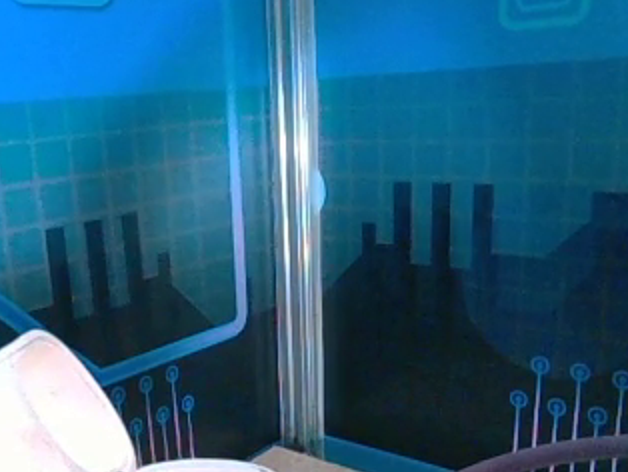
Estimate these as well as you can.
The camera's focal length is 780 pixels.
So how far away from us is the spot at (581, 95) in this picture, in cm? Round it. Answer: About 72cm
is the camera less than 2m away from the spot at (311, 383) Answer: Yep
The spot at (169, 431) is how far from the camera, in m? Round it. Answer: About 0.78m
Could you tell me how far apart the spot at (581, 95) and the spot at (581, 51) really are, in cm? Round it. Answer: About 4cm
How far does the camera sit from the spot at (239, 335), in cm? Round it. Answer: About 86cm
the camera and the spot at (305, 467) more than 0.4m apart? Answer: Yep
